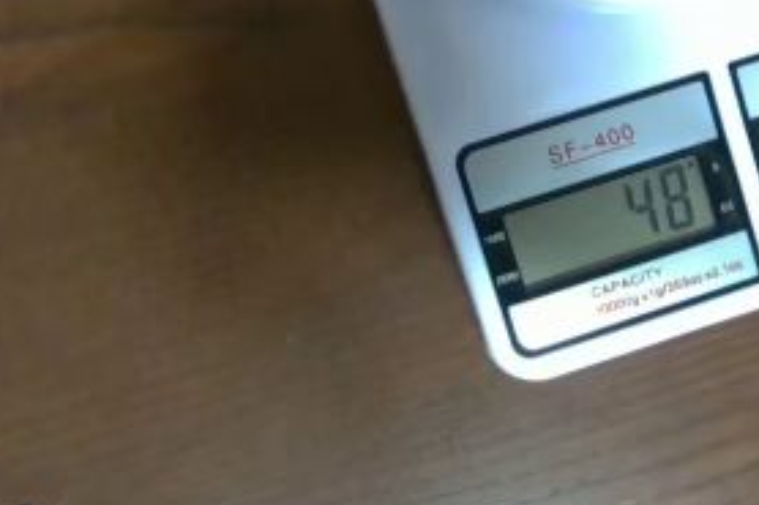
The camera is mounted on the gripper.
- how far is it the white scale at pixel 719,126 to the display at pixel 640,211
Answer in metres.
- Best guess: 0.03 metres.
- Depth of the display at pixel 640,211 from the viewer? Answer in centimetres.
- Looks like 22 centimetres.
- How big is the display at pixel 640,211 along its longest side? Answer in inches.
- It's 2 inches long.
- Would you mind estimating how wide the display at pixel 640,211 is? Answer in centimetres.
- Around 2 centimetres across.
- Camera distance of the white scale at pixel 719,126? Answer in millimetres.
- About 224 millimetres.
